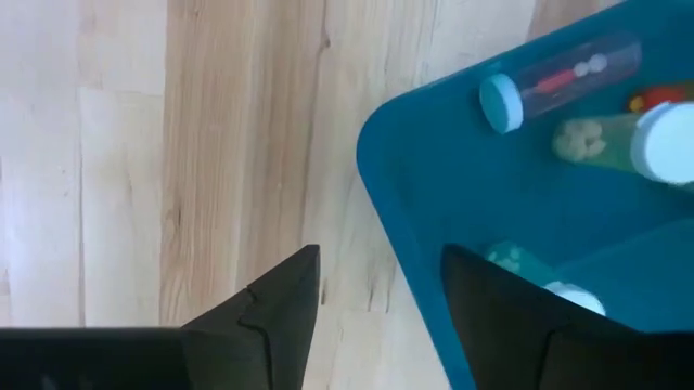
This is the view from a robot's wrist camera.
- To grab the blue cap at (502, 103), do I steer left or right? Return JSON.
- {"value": "right"}
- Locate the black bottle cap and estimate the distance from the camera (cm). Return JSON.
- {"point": null, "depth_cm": null}
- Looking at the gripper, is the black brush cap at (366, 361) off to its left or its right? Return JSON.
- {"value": null}
